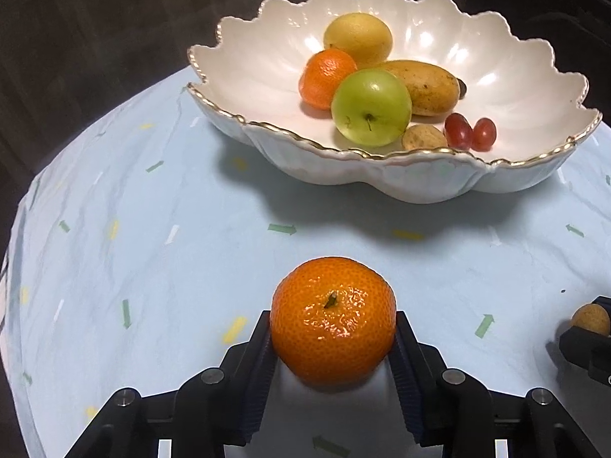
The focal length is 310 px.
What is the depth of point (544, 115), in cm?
17.5
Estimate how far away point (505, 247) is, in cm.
15.3
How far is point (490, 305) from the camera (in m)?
0.137
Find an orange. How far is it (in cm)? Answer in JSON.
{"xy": [334, 311], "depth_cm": 9.5}
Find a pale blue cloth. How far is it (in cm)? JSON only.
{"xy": [154, 211], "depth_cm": 17.3}
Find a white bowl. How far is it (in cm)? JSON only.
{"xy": [248, 94], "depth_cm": 19.6}
